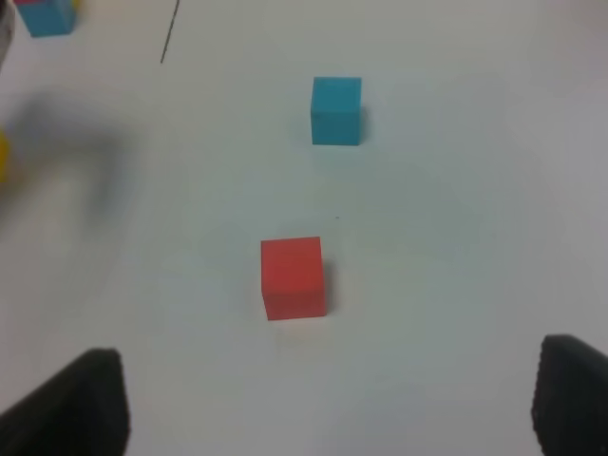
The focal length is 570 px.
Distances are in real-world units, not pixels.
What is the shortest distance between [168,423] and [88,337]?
8.8 centimetres

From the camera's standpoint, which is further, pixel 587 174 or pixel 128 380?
pixel 587 174

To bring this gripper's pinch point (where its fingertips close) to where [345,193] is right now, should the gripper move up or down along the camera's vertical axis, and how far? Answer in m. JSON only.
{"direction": "up", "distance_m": 0.061}

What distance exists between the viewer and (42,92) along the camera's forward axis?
55.9 centimetres

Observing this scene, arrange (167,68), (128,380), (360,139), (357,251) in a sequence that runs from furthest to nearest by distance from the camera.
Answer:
(167,68), (360,139), (357,251), (128,380)

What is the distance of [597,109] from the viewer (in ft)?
1.612

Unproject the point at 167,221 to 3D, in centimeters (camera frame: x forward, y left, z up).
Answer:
(45.1, 10.6, 0.8)

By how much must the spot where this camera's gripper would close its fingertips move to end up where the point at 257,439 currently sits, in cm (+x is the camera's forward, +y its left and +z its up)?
(22.4, 3.1, -9.3)

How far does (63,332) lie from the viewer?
0.397 metres

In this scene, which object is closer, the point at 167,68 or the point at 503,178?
the point at 503,178

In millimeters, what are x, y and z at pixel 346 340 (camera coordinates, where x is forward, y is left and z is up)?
(379, -29, -72)

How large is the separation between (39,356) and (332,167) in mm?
258

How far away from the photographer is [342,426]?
1.131 feet

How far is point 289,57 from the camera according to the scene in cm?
56.6

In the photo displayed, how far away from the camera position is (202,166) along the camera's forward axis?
48.4cm

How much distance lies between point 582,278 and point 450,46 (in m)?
0.273

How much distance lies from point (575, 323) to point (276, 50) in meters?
0.371

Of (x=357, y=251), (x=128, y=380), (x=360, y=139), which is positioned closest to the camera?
(x=128, y=380)

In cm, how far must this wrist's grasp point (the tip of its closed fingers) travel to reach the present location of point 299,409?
24.6

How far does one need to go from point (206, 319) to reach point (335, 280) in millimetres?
94

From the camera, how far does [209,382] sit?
36.7 cm

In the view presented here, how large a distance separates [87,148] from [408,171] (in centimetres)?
27.9

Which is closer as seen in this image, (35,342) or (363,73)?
(35,342)

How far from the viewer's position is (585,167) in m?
0.453

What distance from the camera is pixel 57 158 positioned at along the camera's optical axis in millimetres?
502

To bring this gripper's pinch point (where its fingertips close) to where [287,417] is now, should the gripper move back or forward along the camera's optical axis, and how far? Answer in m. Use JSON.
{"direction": "forward", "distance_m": 0.231}

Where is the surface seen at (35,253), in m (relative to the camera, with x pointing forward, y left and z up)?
(0.441, 0.203, -0.016)
